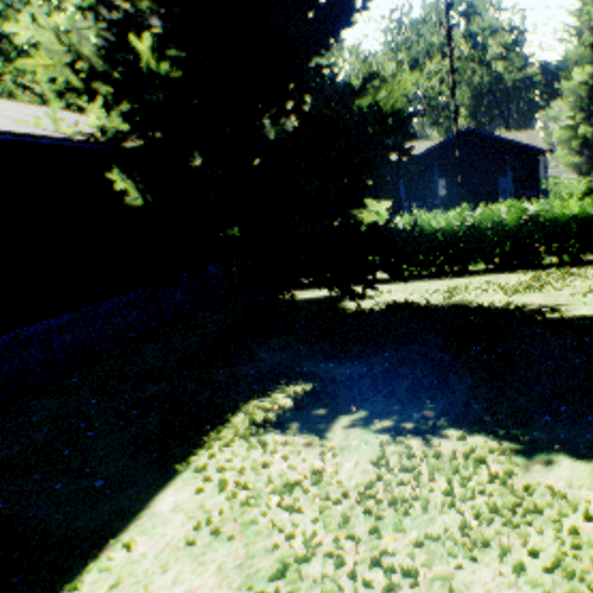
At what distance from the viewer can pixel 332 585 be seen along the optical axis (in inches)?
214

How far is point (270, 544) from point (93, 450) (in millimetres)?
4153

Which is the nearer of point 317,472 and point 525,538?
point 525,538

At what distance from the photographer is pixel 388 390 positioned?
1023cm

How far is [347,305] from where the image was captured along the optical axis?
1890 cm

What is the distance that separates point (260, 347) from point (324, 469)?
7.19 metres

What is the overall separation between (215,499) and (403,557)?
8.11 feet

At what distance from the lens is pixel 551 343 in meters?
11.8

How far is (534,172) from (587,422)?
149 ft

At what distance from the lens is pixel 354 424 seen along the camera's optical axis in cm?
907

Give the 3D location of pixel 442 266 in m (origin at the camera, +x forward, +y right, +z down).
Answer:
(22.76, 5.07, -0.99)

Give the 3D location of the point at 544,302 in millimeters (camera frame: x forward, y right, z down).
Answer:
(15600, 5992, 177)

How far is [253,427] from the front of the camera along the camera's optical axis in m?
9.62

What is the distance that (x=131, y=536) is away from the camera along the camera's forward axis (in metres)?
6.77

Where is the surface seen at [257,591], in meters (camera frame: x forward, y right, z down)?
(5.48, -0.25, 2.30)

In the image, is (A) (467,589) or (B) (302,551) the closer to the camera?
(A) (467,589)

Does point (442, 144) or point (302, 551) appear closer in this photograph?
point (302, 551)

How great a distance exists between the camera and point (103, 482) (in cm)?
832

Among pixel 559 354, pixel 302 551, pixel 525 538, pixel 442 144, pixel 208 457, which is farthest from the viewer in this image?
pixel 442 144

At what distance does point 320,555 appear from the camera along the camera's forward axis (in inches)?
233

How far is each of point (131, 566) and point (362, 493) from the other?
2185 millimetres

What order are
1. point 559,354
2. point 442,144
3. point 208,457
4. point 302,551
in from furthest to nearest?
point 442,144
point 559,354
point 208,457
point 302,551

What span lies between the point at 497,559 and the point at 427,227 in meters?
18.3
